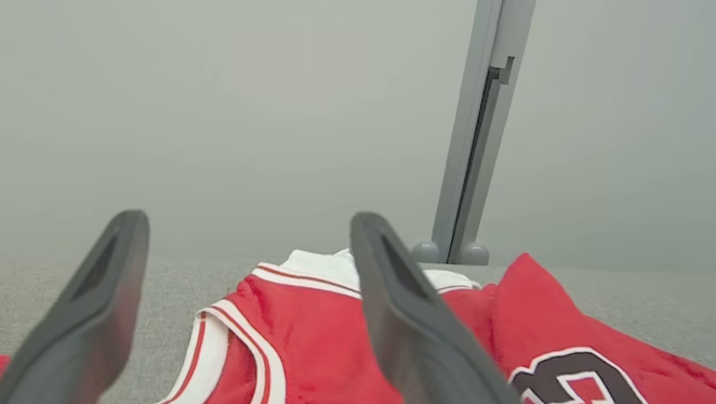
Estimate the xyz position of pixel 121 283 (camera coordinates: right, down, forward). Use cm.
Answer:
(-3.7, 1.3, 8.0)

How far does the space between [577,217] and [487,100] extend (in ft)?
0.717

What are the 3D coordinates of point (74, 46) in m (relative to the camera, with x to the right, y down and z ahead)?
(-0.346, -0.192, 0.599)

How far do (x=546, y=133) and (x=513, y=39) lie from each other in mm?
134

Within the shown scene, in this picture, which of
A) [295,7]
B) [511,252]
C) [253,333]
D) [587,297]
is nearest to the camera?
[253,333]

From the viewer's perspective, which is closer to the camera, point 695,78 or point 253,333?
point 253,333

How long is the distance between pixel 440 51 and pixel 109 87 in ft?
1.361

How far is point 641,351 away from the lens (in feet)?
1.134

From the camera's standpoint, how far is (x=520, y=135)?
29.02 inches

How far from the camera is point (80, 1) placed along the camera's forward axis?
58.1cm

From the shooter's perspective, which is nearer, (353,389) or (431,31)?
(353,389)

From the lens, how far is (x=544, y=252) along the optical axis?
32.00 inches

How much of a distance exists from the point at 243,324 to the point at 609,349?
200mm

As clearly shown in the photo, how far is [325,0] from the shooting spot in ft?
2.057

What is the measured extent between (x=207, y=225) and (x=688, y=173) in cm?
66.0

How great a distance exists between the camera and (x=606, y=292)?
0.468 meters

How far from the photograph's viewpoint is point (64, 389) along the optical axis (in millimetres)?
63

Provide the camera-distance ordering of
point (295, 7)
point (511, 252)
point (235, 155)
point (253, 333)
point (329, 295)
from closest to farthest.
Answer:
1. point (253, 333)
2. point (329, 295)
3. point (295, 7)
4. point (235, 155)
5. point (511, 252)

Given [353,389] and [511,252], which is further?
[511,252]

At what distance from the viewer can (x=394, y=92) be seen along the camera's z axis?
685mm

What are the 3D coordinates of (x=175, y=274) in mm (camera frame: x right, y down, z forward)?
(-143, 58, 402)

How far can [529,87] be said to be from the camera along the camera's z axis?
2.333ft

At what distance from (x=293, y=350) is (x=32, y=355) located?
0.862ft
